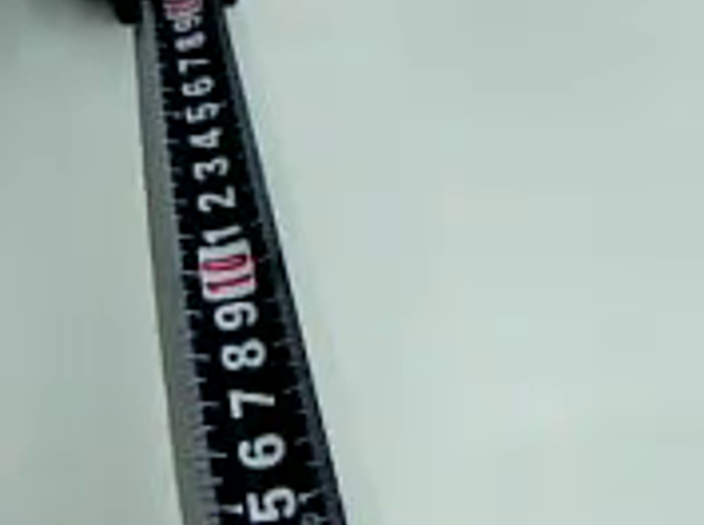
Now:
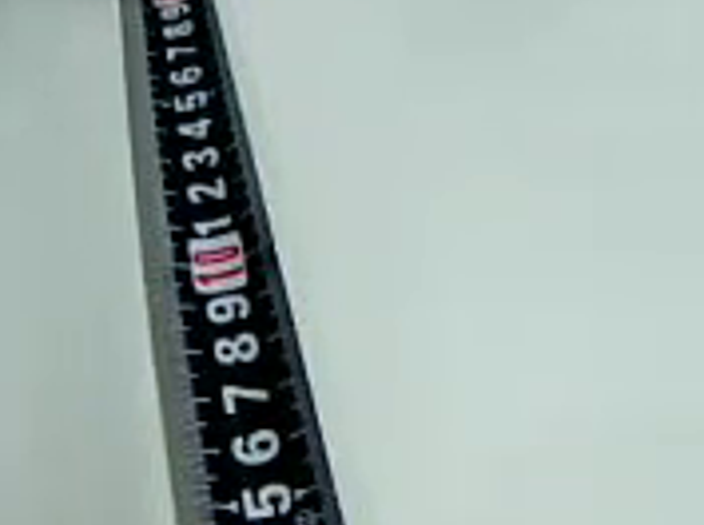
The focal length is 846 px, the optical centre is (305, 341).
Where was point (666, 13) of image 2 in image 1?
out of view
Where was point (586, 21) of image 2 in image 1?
[624, 77]
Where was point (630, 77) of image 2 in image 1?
[670, 140]
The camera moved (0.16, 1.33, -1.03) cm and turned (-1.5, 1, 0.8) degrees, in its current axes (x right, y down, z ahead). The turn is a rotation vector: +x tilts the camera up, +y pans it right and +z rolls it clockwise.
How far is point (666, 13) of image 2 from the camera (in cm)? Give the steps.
Match in image 1: out of view, so can't triangulate
Depth: about 22.3 cm
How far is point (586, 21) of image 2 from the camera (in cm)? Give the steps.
Match in image 1: (624, 77)
Lens distortion: too large to triangulate
Depth: about 22.0 cm
